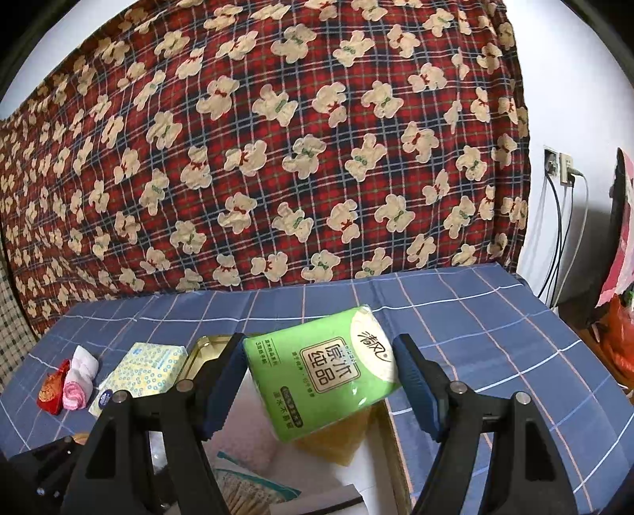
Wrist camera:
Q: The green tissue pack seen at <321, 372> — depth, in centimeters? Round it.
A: About 10 centimeters
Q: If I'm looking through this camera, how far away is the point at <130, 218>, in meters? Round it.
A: About 0.36 meters
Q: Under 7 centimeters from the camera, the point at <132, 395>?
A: No
